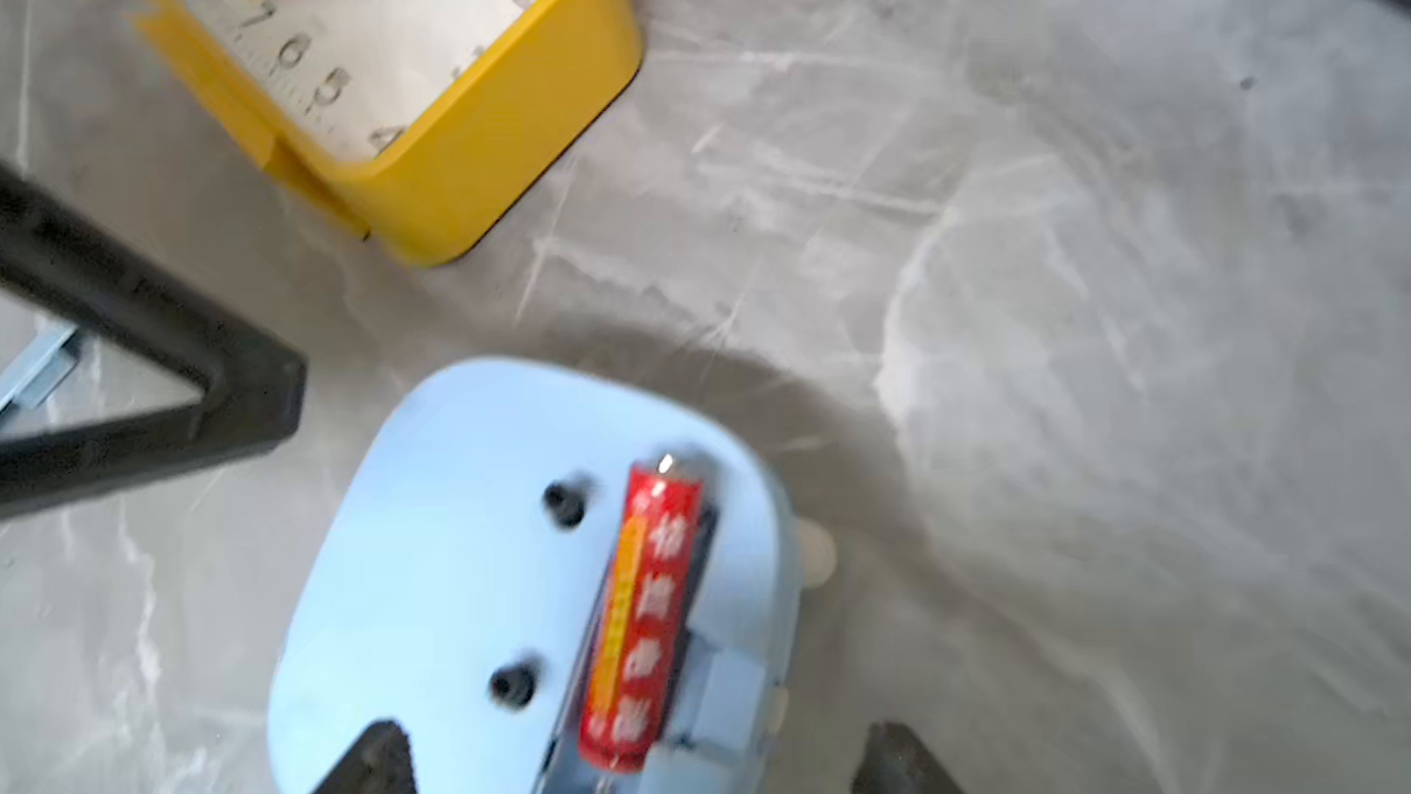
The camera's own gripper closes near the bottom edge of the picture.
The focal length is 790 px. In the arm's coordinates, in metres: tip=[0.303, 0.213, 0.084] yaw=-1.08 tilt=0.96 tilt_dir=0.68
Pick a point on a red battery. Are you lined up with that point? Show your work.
Red battery: pixel (638, 613)
Going straight down, the gripper lands at: (692, 763)
Error right in the image ≈ -0.006 m
Error up in the image ≈ 0.020 m
Image right, in the arm's axes = (cos(yaw), sin(yaw)) = (cos(-1.08), sin(-1.08)) = (0.471, -0.882)
Image up, in the arm's axes = (-sin(yaw), cos(yaw)) = (0.882, 0.471)
Move = error right × image right + error up × image up = -0.006 × (0.471, -0.882) + 0.020 × (0.882, 0.471) = (0.015, 0.015) m
Goal = tip + move = (0.303, 0.213) + (0.015, 0.015) = (0.318, 0.228) m
Distance to move = √(0.015² + 0.015²) = 0.021 m
Lined up (within 0.02 m)? 0.021 ≥ 0.02, so no
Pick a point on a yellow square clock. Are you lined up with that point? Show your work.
Yellow square clock: pixel (397, 20)
Going straight down, the gripper lands at: (692, 763)
Error right in the image ≈ -0.082 m
Error up in the image ≈ 0.175 m
Image right, in the arm's axes = (cos(yaw), sin(yaw)) = (cos(-1.08), sin(-1.08)) = (0.471, -0.882)
Image up, in the arm's axes = (-sin(yaw), cos(yaw)) = (0.882, 0.471)
Move = error right × image right + error up × image up = -0.082 × (0.471, -0.882) + 0.175 × (0.882, 0.471) = (0.116, 0.155) m
Goal = tip + move = (0.303, 0.213) + (0.116, 0.155) = (0.419, 0.368) m
Distance to move = √(0.116² + 0.155²) = 0.194 m
Lined up (within 0.02 m)? 0.194 ≥ 0.02, so no
